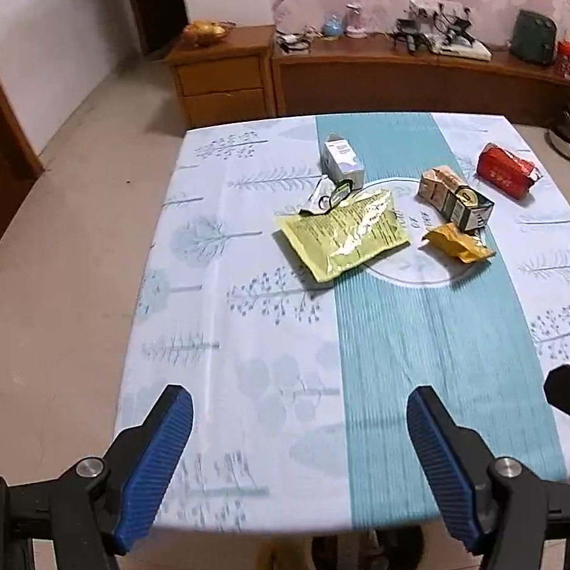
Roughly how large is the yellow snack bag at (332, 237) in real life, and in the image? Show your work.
Actual span ≈ 14.1 cm
Opposite edges: (296, 252), (394, 213)
Apparent span = √((394 − 296)² + (252 − 213)²) = 105 px
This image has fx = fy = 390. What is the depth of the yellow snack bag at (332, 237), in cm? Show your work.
Depth = focal length × actual span / apparent span = 390 × 14.1 / 105 = 52.4 cm
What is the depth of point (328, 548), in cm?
73.5
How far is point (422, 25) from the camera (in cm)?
175.1
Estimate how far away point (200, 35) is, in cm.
148.3
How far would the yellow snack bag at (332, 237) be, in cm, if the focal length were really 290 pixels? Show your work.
Depth = focal length × actual span / apparent span = 290 × 14.1 / 105 = 38.9 cm
